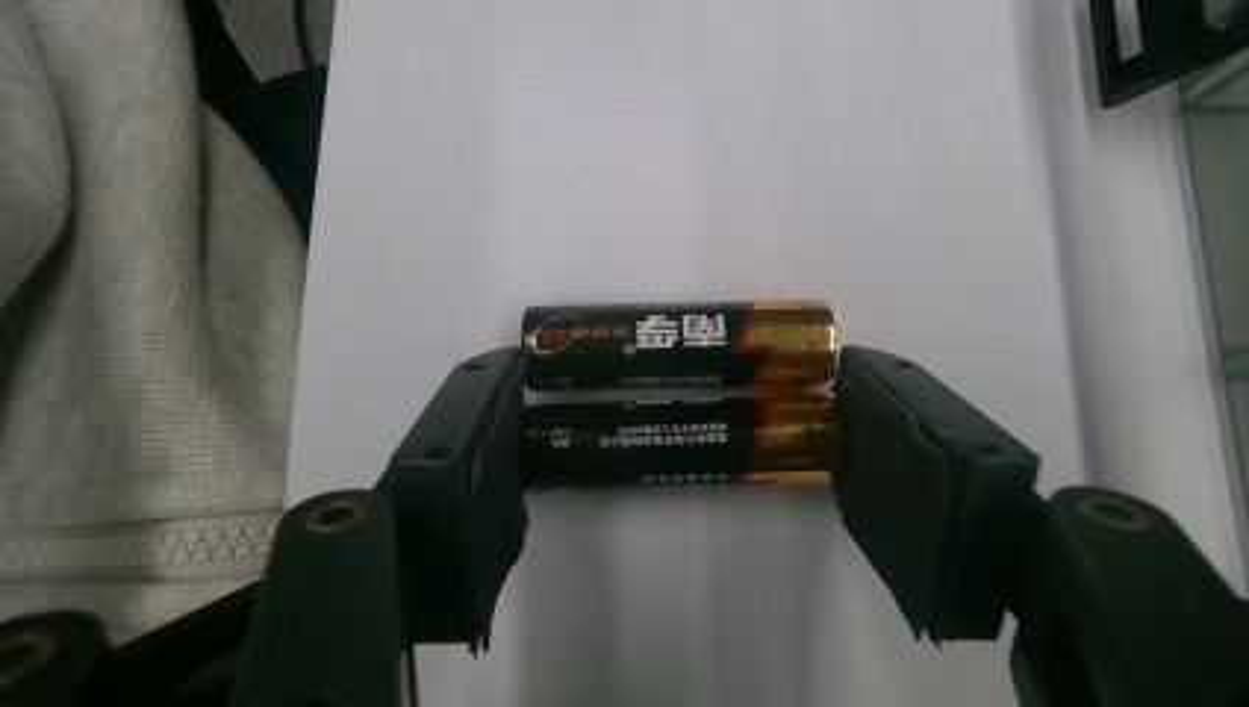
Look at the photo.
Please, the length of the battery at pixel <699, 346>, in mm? 42
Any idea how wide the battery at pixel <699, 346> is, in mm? 11
